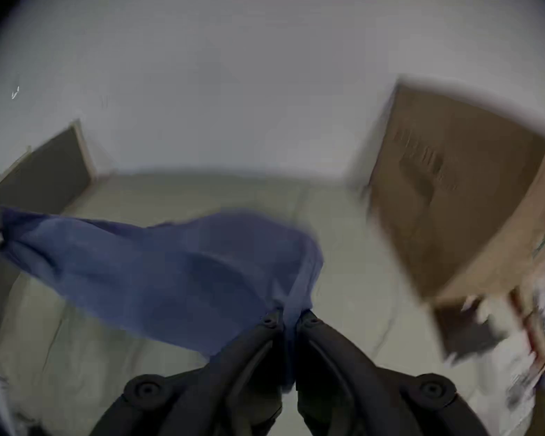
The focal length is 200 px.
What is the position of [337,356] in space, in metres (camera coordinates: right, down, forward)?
(0.024, 0.052, 0.059)

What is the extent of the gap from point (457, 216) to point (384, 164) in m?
0.441

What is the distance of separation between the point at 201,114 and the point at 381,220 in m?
0.756

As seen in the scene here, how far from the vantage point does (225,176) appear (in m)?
0.647

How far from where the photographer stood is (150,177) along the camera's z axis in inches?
26.83

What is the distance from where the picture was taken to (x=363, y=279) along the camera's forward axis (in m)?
0.364

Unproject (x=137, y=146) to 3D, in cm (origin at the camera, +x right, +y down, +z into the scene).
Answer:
(-67.4, -36.0, 80.5)

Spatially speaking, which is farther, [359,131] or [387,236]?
[359,131]

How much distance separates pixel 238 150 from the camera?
0.811m

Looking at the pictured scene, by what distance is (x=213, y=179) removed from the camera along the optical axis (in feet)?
2.090

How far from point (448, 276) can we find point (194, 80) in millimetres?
984

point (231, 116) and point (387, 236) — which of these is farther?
point (231, 116)

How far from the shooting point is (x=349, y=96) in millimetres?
602

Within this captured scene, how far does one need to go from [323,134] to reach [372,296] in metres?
0.626

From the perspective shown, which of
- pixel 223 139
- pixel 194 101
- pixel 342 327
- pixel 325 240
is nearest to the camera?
pixel 342 327

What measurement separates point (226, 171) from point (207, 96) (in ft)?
1.035

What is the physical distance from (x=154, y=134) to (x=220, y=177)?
18.22 inches

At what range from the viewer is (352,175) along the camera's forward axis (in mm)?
656

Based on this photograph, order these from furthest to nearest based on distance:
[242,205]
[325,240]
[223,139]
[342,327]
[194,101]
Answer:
[223,139], [194,101], [242,205], [325,240], [342,327]

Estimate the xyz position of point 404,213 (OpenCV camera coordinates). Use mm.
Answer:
(398, -18, 512)

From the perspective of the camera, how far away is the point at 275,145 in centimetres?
78.4

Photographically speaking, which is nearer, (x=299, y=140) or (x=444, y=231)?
(x=444, y=231)

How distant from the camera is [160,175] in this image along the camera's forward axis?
68.2 cm
